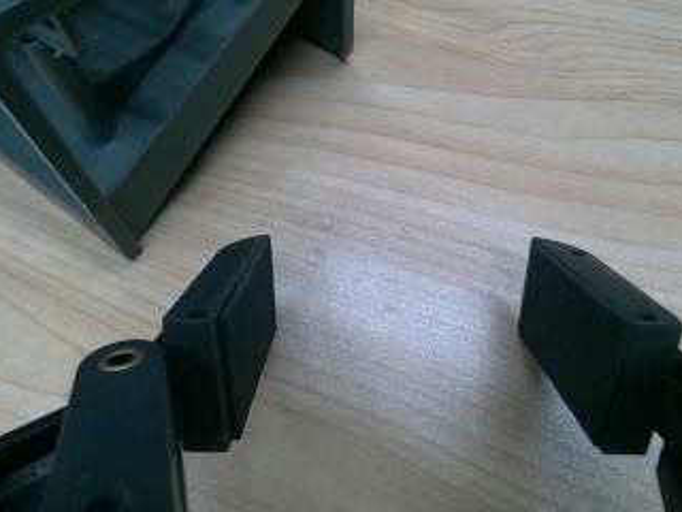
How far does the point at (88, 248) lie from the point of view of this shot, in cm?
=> 12cm
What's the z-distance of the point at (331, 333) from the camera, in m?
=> 0.11m
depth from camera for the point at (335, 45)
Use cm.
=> 15cm
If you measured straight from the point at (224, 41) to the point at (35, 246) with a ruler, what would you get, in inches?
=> 3in
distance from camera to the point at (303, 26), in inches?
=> 6in
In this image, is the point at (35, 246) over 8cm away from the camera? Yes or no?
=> Yes
